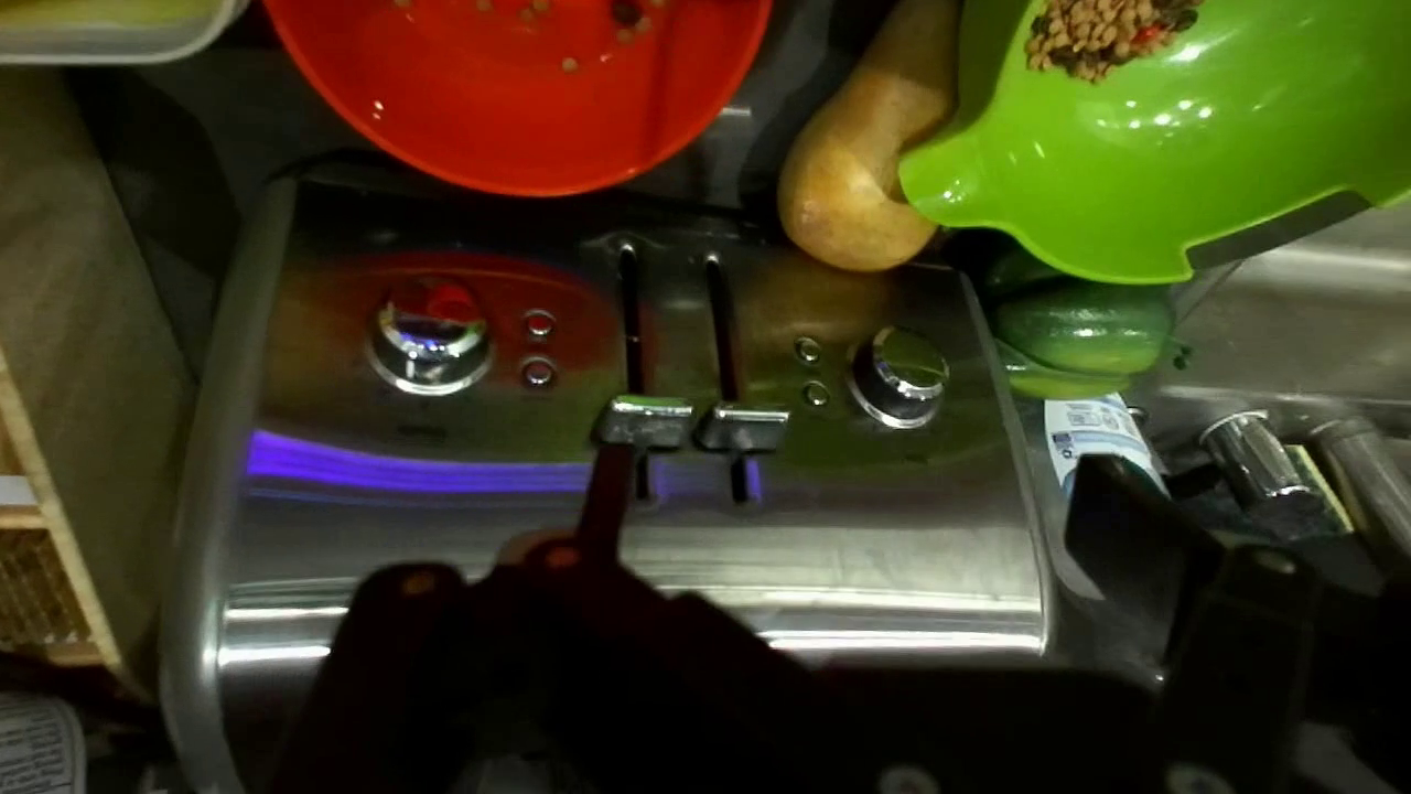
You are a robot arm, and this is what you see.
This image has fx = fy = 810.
(1) After a horizontal flip of this frame, like a selfie preview, where would the red bowl near (443,73) appear: left or right?
Solution: right
(2) In image coordinates where y increases downward, which object has the smaller y value: the tan squash or the round knob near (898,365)?
Solution: the tan squash
